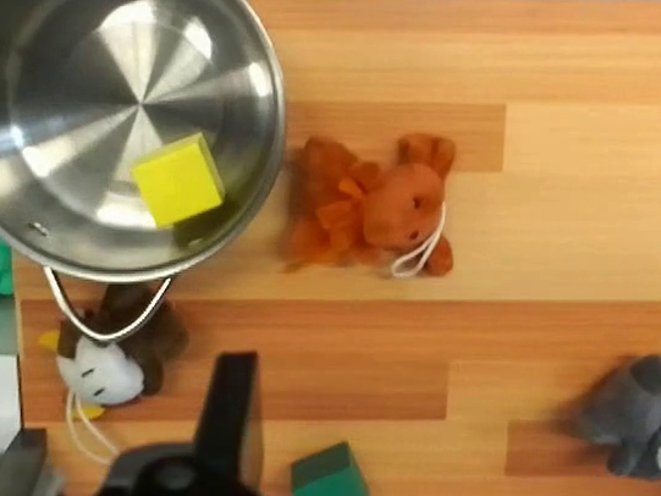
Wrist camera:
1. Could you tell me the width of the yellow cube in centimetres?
3.4
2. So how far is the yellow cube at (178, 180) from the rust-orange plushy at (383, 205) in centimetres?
8.8
